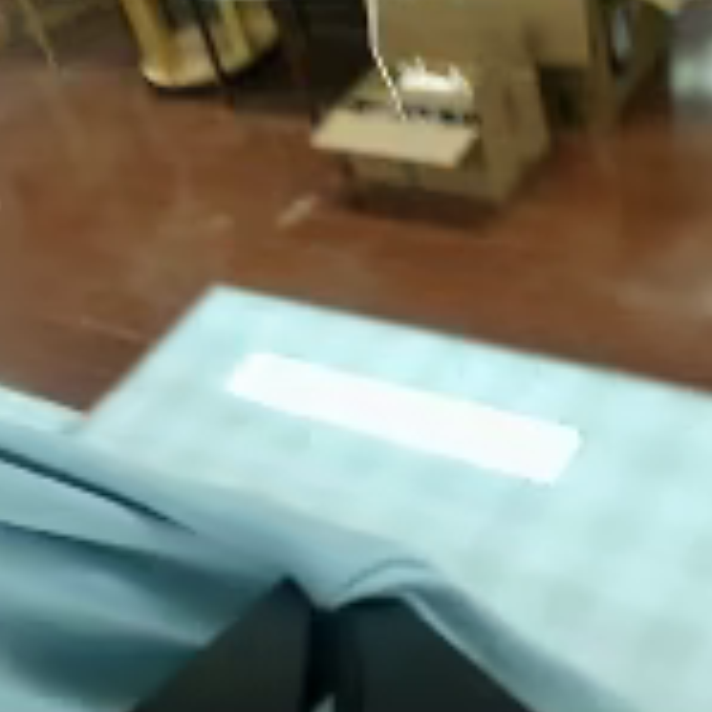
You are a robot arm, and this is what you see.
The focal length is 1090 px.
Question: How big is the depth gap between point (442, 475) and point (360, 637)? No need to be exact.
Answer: 0.73 m

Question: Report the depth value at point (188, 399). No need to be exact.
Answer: 1.04 m

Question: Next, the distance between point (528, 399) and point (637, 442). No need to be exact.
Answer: 0.10 m

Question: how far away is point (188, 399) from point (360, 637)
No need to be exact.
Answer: 0.90 m

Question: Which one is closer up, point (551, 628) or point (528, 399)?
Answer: Point (551, 628)

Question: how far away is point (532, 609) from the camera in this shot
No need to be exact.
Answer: 0.78 m

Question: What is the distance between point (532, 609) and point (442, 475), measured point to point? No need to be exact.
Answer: 0.15 m

